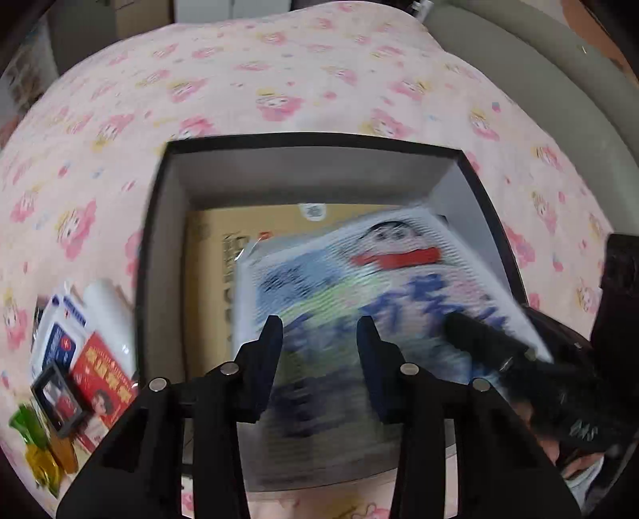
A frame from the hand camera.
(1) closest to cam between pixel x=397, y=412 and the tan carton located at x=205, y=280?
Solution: pixel x=397, y=412
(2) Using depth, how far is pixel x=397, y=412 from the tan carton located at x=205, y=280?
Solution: ~189 mm
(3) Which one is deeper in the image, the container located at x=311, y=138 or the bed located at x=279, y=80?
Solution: the bed
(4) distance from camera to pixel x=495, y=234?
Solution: ~194 mm
